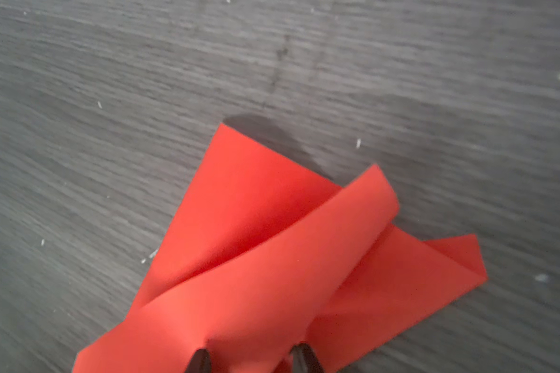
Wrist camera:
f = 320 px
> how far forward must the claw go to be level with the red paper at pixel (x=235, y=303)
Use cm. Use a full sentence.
For the fingertips to be even with the red paper at pixel (x=235, y=303), the arm must advance 0.6 centimetres.
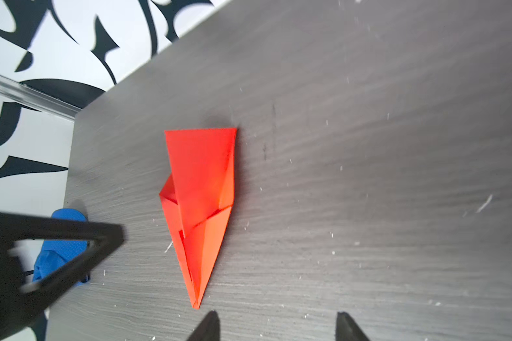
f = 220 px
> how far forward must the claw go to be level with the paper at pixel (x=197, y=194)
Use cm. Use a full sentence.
For the fingertips to be even with the paper at pixel (x=197, y=194), the arm must advance 15.6 centimetres.
